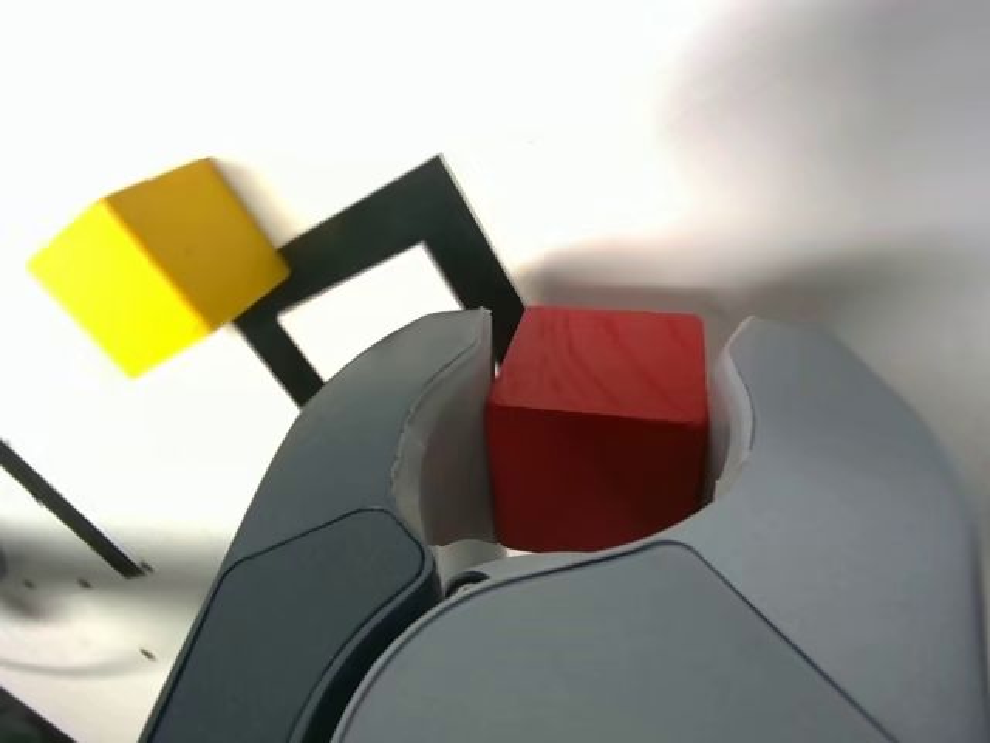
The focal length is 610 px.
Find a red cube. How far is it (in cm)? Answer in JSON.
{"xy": [596, 421], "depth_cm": 10.9}
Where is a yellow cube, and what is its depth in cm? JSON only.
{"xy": [166, 259], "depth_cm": 15.0}
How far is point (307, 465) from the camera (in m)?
0.083
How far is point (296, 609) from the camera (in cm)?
6.5
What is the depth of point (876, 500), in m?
0.066
